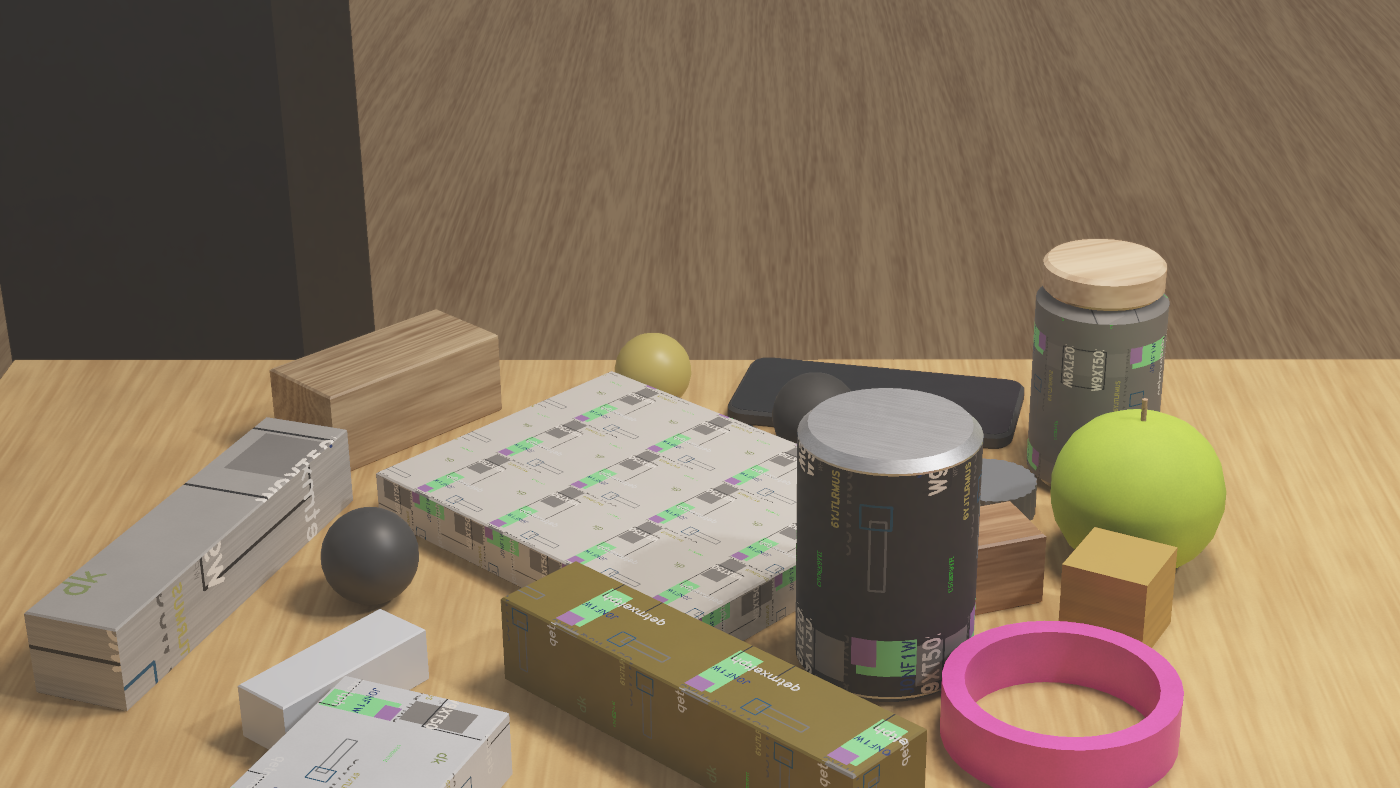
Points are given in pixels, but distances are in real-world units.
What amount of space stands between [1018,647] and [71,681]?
386 mm

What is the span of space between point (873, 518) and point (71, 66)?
145.5 centimetres

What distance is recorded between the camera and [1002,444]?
3.617 ft

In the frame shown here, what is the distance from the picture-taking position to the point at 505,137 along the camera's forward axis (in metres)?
3.75

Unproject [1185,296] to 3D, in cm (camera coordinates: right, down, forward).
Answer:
(67.7, -13.6, 308.2)

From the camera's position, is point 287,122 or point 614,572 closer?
point 614,572

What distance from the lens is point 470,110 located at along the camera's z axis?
3887 mm

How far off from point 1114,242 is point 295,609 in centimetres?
41.8

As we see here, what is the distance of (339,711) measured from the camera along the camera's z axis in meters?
0.84

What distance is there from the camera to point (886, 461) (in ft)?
2.79

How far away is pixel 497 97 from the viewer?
155.69 inches

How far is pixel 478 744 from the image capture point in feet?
2.69

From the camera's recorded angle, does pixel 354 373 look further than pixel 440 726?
Yes

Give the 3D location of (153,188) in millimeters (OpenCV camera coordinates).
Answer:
(-532, -200, 2151)

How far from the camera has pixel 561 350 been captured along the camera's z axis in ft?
9.63

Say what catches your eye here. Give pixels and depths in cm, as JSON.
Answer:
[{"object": "box", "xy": [697, 692], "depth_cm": 83.3}, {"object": "block", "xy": [325, 665], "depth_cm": 88.1}]

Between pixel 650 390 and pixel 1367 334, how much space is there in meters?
2.06

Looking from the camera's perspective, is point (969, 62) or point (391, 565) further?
point (969, 62)
